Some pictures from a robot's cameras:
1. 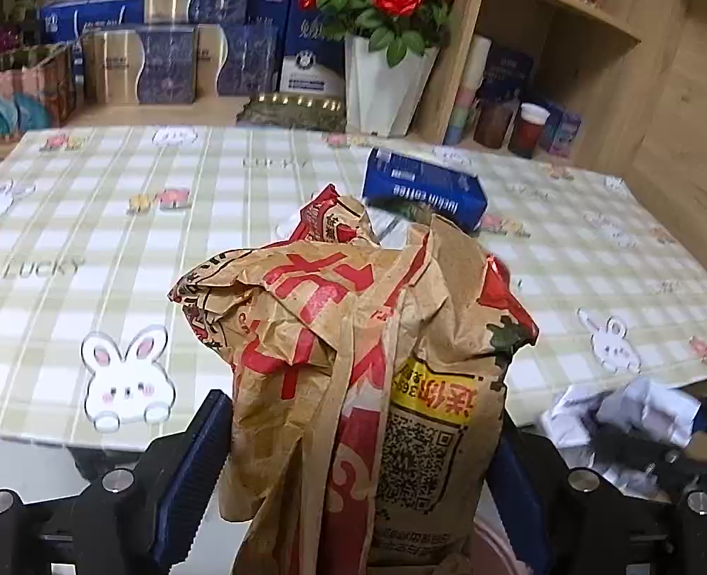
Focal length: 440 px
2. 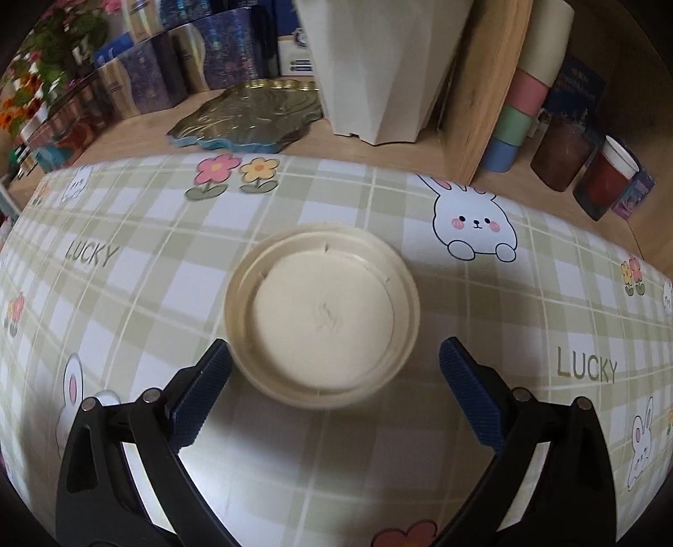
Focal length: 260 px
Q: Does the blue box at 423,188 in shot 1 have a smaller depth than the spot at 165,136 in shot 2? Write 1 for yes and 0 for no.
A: 0
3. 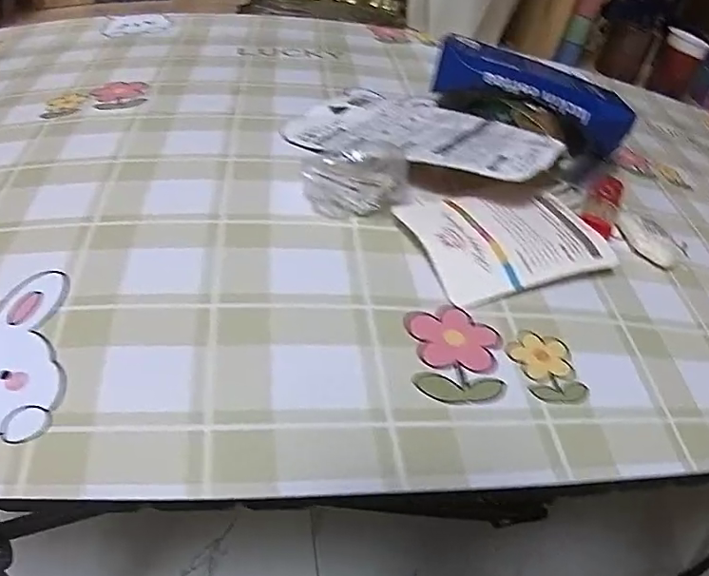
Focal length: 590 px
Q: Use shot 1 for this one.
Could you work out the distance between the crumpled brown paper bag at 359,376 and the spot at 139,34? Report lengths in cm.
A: 89
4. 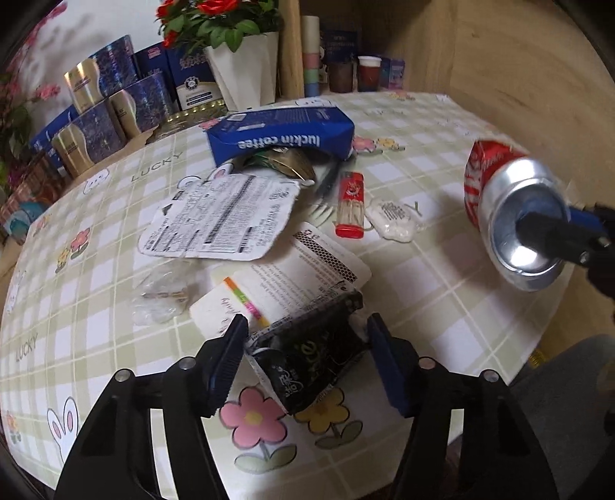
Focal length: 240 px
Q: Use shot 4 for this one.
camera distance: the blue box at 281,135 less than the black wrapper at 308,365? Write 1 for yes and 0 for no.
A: 0
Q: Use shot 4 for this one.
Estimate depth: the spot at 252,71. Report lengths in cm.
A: 39
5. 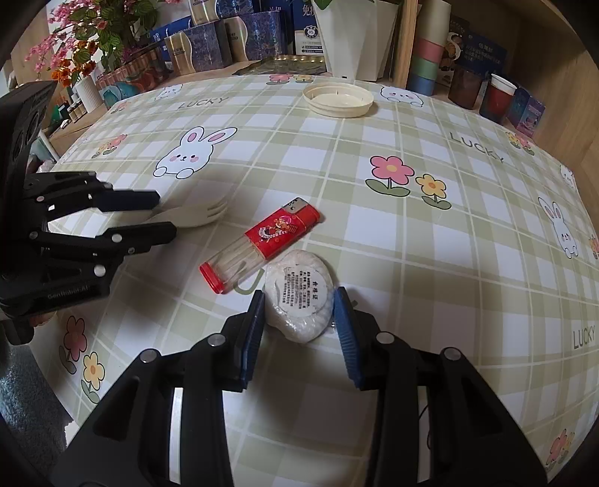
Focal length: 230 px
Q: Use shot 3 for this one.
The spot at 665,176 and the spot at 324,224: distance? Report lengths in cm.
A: 33
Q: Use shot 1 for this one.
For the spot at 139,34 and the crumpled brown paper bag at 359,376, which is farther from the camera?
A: spot at 139,34
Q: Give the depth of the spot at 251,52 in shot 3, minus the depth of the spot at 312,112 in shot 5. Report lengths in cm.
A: 24
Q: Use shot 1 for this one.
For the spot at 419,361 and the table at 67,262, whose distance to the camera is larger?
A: table at 67,262
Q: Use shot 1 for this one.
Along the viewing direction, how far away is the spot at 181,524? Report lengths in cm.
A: 7
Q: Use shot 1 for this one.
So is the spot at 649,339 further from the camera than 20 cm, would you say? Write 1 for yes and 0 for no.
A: 1
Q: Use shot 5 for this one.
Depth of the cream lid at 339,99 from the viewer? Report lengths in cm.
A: 27
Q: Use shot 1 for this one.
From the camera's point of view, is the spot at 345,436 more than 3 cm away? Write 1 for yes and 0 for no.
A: 1
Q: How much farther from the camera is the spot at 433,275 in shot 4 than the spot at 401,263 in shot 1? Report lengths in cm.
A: 6
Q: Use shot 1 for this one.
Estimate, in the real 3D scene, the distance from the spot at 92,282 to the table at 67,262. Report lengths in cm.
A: 5
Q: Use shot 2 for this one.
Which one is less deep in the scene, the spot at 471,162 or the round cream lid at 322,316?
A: round cream lid at 322,316
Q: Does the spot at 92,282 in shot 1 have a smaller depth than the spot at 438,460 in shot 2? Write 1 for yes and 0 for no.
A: 0
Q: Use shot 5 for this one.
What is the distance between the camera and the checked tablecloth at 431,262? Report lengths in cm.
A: 14
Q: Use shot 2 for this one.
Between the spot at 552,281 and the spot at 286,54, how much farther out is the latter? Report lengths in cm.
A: 20
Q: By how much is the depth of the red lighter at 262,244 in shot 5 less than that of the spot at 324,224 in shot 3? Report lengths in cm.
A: 16
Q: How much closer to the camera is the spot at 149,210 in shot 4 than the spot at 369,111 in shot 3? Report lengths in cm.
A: 17
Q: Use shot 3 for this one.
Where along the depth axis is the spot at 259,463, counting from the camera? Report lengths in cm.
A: 19
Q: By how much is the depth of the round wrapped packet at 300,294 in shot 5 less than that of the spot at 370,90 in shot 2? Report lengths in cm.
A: 8
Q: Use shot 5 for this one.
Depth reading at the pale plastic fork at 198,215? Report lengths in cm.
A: 16
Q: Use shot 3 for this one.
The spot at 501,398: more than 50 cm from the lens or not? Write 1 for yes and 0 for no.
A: 0
